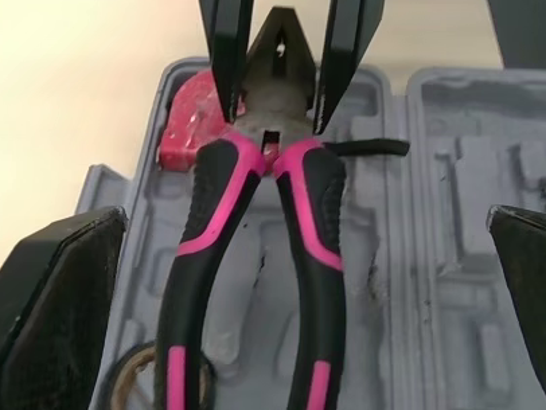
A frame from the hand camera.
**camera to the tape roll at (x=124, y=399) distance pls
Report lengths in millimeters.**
About 205 mm from the camera.

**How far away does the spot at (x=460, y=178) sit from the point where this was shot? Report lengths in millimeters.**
Around 241 mm.

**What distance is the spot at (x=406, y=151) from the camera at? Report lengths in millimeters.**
It's roughly 232 mm from the lens.

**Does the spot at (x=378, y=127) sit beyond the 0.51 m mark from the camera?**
No

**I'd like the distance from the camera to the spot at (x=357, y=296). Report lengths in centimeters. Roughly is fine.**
The camera is 23 cm from the spot at (x=357, y=296).

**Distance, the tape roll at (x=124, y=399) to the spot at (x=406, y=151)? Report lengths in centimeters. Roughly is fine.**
Close to 15 cm.

